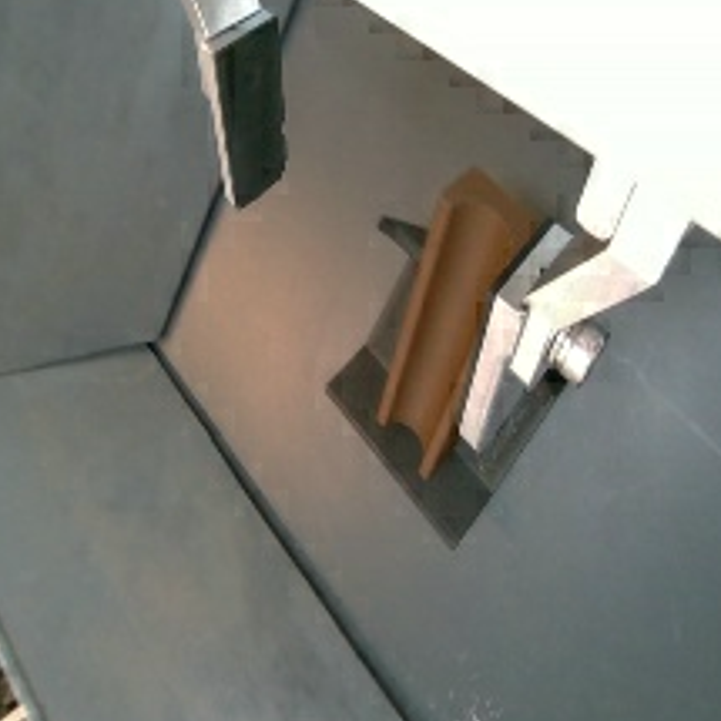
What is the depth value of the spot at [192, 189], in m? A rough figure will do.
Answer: 0.44 m
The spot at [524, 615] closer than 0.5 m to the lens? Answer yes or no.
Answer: yes
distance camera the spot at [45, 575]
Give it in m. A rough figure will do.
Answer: 0.41 m
